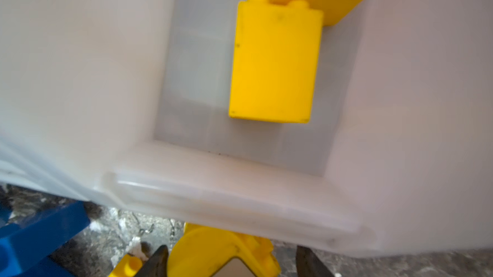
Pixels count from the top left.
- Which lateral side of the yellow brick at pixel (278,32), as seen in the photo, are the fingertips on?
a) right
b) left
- b)
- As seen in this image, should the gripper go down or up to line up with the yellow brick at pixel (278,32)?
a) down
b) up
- b)
